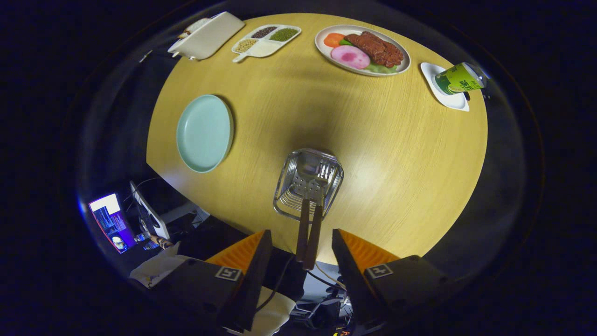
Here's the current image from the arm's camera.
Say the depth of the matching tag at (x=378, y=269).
2.5 inches
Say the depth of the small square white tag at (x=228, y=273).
2.4 inches
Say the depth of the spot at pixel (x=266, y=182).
12.3 inches
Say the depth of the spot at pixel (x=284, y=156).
11.4 inches
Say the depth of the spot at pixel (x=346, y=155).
10.4 inches
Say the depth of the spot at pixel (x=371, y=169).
10.2 inches
